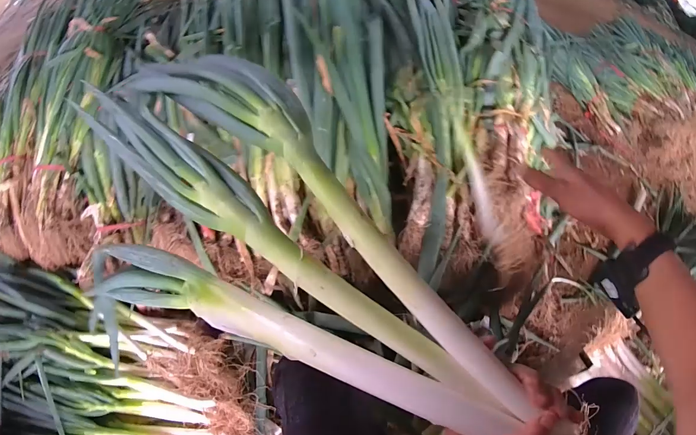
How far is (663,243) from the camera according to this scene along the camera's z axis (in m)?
0.243

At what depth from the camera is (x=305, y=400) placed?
37.4 centimetres

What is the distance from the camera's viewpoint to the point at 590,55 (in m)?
1.764

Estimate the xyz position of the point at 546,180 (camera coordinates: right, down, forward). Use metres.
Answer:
(0.209, -0.042, 0.346)

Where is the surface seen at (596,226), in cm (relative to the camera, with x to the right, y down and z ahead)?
(24.7, 0.6, 30.3)

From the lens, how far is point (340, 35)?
0.717 metres

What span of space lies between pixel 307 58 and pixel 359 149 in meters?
0.237

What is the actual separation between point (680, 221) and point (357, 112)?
1.620 meters

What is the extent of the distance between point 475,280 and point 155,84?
0.731m

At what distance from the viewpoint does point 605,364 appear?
0.629 metres

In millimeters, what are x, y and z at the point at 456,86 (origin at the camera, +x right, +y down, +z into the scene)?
(235, -299, 760)

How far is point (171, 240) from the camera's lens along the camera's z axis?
29.20 inches

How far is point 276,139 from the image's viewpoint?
1.022ft

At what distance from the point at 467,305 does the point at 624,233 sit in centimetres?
49.8

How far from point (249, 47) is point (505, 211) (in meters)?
0.723

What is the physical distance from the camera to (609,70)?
1.569 meters

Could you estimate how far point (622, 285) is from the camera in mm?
287
